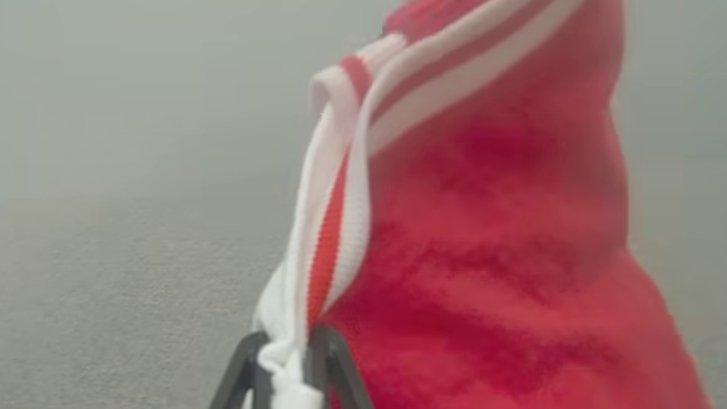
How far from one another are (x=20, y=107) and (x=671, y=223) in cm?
91.9

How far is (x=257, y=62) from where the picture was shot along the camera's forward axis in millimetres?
767

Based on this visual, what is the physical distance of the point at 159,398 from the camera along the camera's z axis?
0.271 meters

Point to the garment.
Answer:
[507, 271]

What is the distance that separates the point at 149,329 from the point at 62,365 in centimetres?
5.1

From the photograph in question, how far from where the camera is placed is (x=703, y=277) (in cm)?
28.8

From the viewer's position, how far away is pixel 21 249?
471mm

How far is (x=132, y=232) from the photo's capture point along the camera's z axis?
452 mm

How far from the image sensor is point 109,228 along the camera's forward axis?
1.536 ft

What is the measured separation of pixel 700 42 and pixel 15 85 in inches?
34.42

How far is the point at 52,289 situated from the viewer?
389 millimetres

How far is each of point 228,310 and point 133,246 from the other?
138 millimetres

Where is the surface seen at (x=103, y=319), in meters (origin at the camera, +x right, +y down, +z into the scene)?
(-0.153, 0.066, 0.342)

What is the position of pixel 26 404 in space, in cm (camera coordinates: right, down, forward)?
(-17.0, 10.0, 28.3)

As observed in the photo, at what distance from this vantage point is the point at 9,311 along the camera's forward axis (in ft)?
1.229
